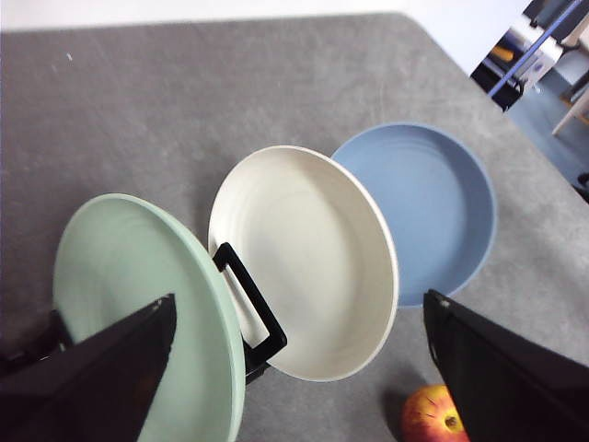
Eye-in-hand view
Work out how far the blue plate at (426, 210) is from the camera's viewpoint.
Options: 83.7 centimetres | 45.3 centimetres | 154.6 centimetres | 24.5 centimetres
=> 45.3 centimetres
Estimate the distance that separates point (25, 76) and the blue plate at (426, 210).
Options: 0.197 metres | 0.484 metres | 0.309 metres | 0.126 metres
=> 0.484 metres
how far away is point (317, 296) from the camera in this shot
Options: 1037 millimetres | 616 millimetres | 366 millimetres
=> 366 millimetres
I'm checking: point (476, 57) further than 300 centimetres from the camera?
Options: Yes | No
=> No
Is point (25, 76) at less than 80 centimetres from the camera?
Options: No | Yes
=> Yes
